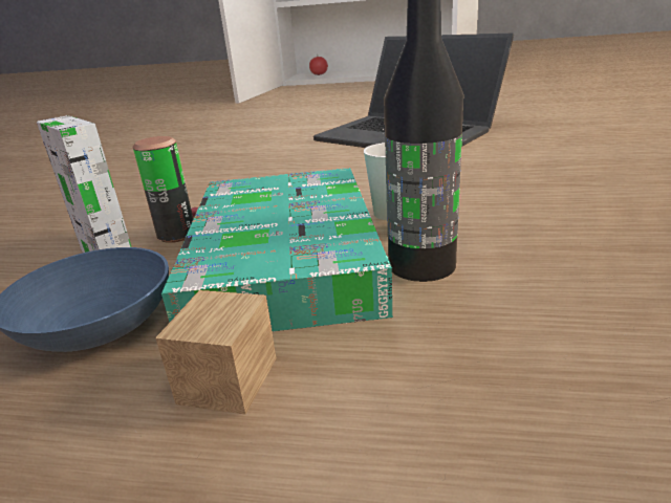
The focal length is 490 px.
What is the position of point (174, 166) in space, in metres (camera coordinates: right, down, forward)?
(-0.205, -0.109, 0.620)

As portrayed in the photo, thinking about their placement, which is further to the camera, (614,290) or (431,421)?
(614,290)

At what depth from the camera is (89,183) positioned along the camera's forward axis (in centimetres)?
55.2

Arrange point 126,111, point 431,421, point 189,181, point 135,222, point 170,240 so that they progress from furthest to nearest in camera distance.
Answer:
point 126,111
point 189,181
point 135,222
point 170,240
point 431,421

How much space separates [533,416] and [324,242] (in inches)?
9.77

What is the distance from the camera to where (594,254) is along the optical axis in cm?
54.6

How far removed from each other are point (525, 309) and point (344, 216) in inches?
8.49

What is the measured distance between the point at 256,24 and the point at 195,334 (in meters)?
1.562

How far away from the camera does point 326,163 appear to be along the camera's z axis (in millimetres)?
928

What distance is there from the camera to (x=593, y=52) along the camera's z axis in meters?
2.081

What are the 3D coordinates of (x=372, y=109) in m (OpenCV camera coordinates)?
(0.094, -0.358, 1.222)

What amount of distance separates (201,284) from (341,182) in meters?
0.281

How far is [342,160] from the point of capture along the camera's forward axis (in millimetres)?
939

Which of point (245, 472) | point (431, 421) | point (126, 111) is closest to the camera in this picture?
point (245, 472)

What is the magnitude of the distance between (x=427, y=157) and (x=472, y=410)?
0.753 feet

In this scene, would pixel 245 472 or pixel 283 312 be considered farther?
pixel 283 312

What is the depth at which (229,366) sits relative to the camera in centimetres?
34.8

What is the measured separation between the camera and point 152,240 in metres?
0.670

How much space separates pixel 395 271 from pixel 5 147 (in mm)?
1227

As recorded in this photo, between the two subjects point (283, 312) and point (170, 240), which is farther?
point (170, 240)

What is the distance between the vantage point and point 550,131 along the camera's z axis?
3.332 ft

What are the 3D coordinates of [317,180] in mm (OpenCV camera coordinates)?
(-25, -98, 671)

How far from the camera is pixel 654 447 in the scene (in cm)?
31.6
